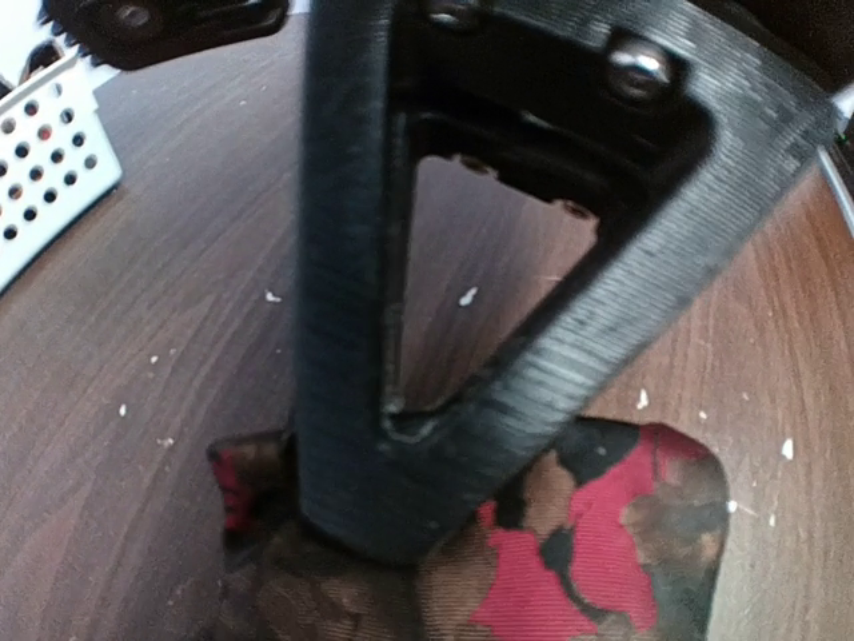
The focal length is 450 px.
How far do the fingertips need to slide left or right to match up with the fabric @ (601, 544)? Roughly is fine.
2 centimetres to the right
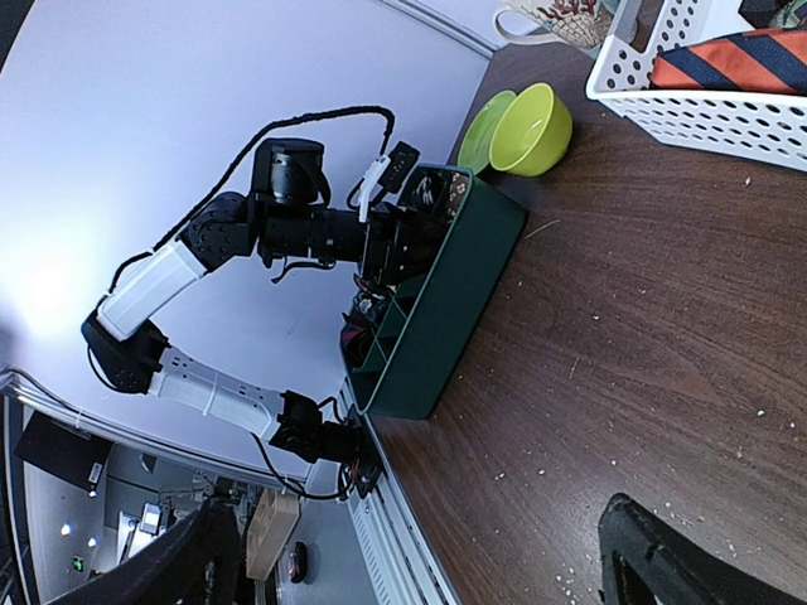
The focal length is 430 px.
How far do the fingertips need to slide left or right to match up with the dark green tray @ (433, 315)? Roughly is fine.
2 centimetres to the right
